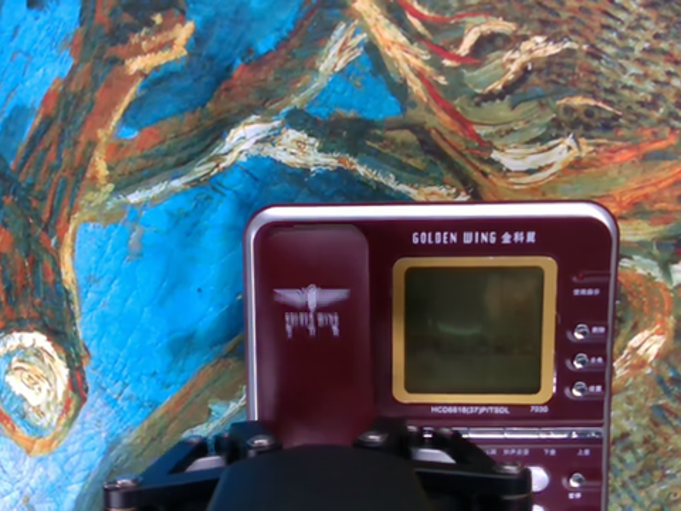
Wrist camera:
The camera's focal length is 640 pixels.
From the viewpoint of this photo, pixel (573,332) is 29.1 cm away.
The distance of pixel (118,27) from pixel (202,388) is about 21.0 cm.
Judging by eye, pixel (118,27) is 36.8 cm from the camera.
Seen from the camera, pixel (202,388) lies at a depth of 33.9 cm.
Relative to the camera, pixel (139,26) sits at a depth of 36.8 cm.
Pixel (144,80) is at a depth of 36.4 cm.
The z-distance from the camera to pixel (477,75) is 36.5 cm.
